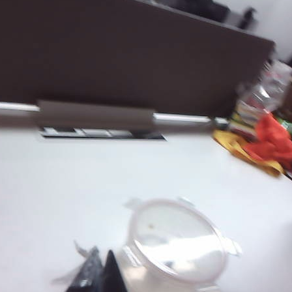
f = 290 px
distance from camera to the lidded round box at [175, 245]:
458 millimeters
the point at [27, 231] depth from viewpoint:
470 millimeters
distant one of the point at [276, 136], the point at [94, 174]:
The point at [276, 136]
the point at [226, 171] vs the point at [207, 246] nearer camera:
The point at [207, 246]
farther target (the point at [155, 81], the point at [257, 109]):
The point at [257, 109]
